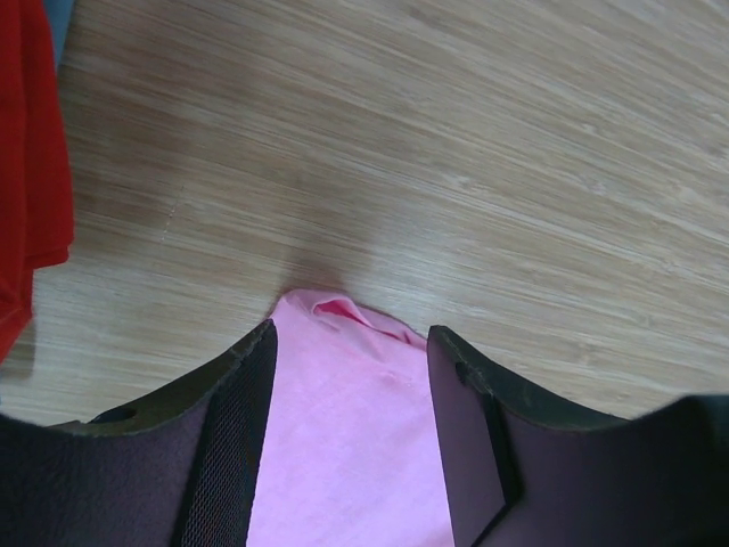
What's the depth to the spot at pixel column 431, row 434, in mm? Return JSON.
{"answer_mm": 217}
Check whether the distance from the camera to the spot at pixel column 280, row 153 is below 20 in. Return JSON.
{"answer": true}
